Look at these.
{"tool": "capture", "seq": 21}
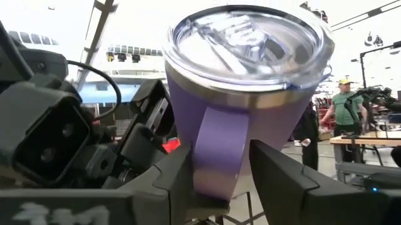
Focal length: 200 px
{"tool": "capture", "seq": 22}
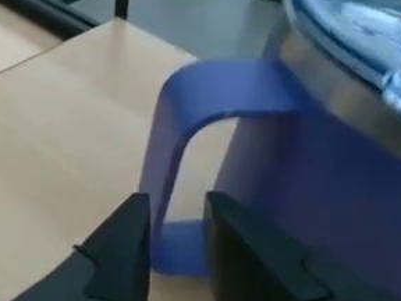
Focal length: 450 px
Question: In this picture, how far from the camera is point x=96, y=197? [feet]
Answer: Looks like 0.6 ft.

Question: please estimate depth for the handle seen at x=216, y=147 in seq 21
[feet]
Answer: The camera is 0.3 ft from the handle seen at x=216, y=147 in seq 21.

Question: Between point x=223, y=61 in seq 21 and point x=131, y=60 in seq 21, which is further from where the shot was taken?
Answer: Looks like point x=131, y=60 in seq 21.

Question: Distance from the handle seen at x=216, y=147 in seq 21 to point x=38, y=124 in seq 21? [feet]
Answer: Looks like 0.3 ft.

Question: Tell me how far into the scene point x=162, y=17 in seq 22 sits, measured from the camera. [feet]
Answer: It's about 7.0 ft away.

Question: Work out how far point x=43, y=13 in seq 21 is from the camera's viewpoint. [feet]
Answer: It's about 10.1 ft away.

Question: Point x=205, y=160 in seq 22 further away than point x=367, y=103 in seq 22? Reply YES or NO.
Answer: YES

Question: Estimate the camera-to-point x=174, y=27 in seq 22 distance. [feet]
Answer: It's roughly 6.9 ft from the lens.

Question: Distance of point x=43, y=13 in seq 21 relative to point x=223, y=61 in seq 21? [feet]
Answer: It's about 13.5 ft.

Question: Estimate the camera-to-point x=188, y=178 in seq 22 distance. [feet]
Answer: Its depth is about 0.7 ft.

